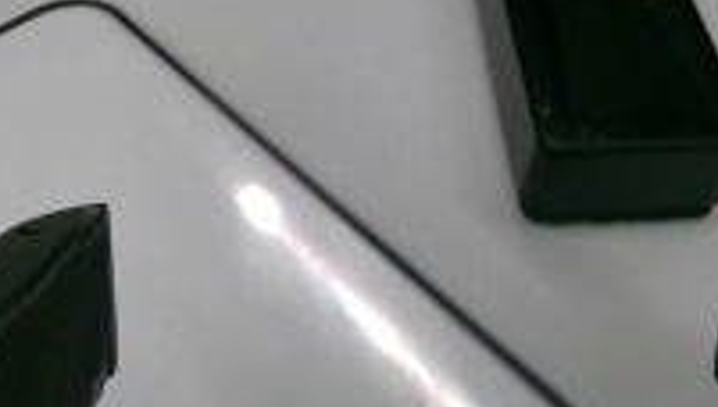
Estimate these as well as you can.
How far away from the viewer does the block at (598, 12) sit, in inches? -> Maybe 7.7in.
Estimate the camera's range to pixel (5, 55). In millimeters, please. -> Its depth is about 224mm.
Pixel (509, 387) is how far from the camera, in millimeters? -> 162mm or so.
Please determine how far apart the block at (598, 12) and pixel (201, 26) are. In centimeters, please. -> About 11.5cm apart.
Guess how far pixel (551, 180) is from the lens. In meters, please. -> Close to 0.177m.
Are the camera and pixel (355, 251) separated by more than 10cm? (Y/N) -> Y.
